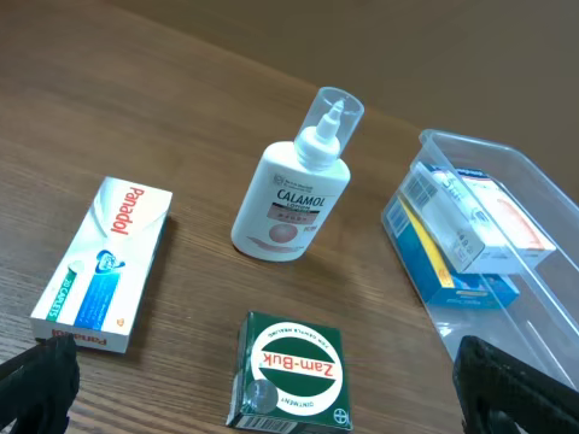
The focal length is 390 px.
Measured from the camera, the small dark green Zam-Buk box @ (290, 381) is 21.9 cm away.
The range from the camera to the small white bottle is 25.1 cm.
The small white bottle measures 6.0 cm across.
